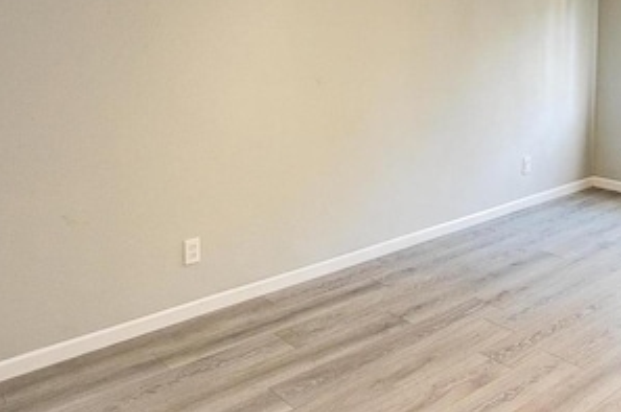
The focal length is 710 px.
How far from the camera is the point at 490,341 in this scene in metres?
3.34

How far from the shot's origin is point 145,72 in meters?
3.36

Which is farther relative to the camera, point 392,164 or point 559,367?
point 392,164

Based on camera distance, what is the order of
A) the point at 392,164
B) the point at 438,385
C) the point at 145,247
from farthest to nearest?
the point at 392,164
the point at 145,247
the point at 438,385

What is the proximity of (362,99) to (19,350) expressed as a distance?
7.35 ft

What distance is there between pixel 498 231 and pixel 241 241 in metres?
1.99

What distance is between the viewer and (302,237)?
4.11 meters

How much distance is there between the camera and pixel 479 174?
5020 mm

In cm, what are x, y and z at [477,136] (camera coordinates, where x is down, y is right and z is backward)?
(-49, 120, -493)

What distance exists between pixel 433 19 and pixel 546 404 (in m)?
2.62

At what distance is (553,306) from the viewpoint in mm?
3674

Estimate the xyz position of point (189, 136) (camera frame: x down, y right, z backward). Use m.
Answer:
(-0.34, -0.58, -3.55)

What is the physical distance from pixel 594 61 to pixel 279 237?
3350 millimetres

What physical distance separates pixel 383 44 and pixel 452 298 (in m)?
1.57

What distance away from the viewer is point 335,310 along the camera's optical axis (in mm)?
3764

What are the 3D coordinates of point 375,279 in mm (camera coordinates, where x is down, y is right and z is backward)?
(431, 392, -4168)

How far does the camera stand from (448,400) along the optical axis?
2.86 meters

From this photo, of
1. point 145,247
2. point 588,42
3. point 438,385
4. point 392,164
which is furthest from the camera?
point 588,42

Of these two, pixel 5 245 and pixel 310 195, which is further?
pixel 310 195

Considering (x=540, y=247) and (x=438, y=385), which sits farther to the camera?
(x=540, y=247)

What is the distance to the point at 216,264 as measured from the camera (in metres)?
3.79

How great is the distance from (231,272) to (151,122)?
929 mm

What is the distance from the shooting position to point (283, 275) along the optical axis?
13.4 ft
